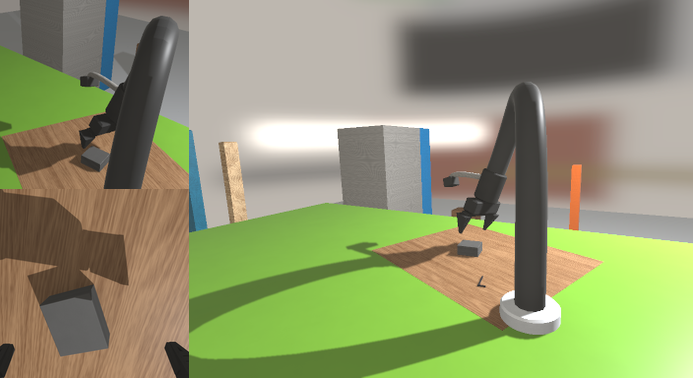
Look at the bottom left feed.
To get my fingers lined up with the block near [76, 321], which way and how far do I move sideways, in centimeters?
1.1 centimeters left
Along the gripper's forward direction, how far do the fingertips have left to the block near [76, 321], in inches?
~1.1 inches
